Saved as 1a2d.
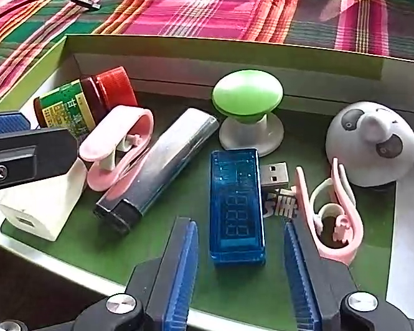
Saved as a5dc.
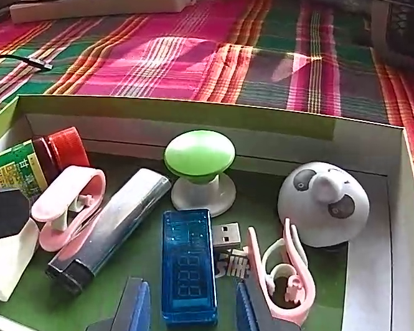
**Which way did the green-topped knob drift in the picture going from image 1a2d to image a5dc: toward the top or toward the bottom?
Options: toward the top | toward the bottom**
toward the bottom

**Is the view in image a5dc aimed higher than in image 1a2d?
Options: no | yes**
yes

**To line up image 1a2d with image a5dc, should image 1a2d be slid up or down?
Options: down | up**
down

